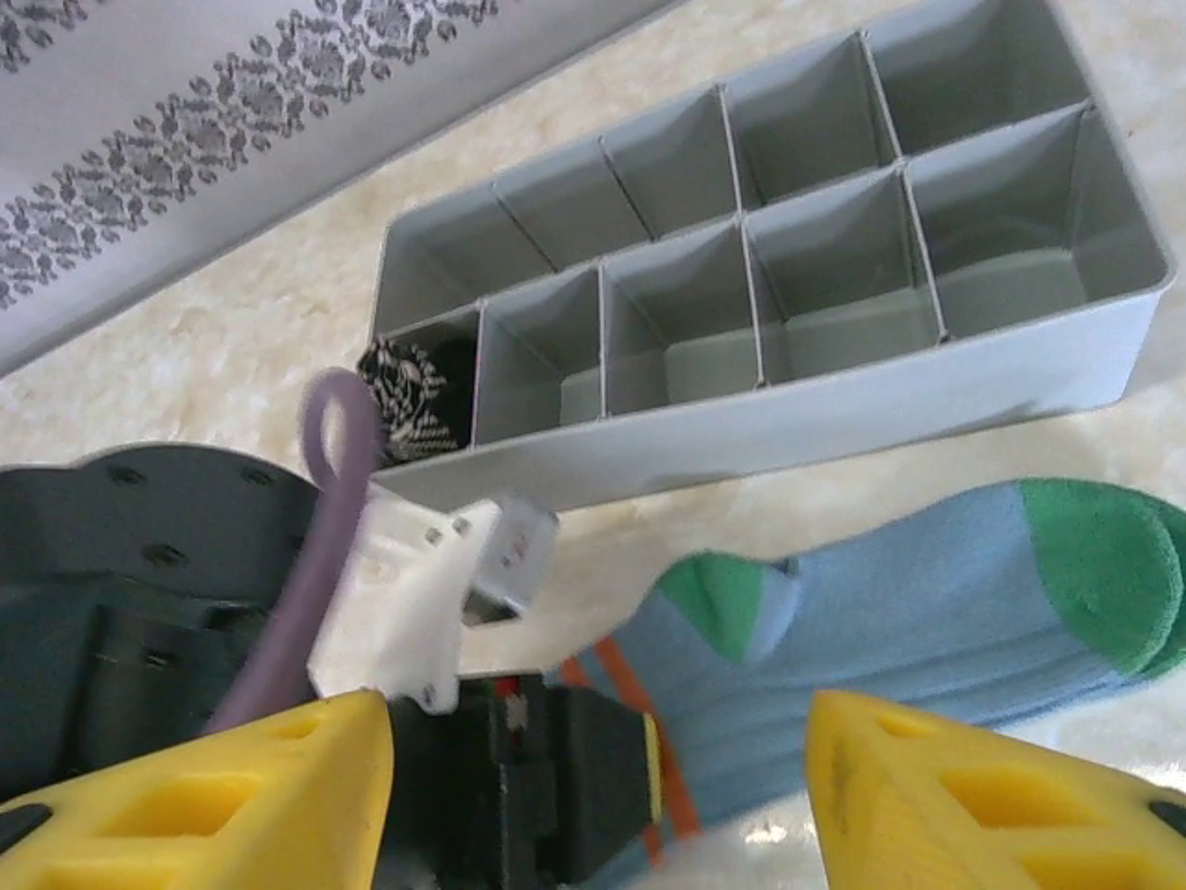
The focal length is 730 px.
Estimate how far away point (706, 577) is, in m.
0.29
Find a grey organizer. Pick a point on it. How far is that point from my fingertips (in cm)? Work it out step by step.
Where the fingertips would meet: pixel (598, 728), depth ≈ 9.3 cm
Grey organizer: pixel (875, 241), depth ≈ 29.1 cm
Ahead = object depth - fingertip depth = 29.1 - 9.3 = 19.8 cm
Right of the fingertips ≈ 11.3 cm
Down from the fingertips ≈ -12.0 cm
Straight-line distance = √(ahead² + right² + down²) = √(19.8² + 11.3² + (-12.0)²) = 25.8 cm
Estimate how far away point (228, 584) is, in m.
0.14
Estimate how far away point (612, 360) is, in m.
0.30
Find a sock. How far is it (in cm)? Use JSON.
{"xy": [1014, 601], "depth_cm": 25.2}
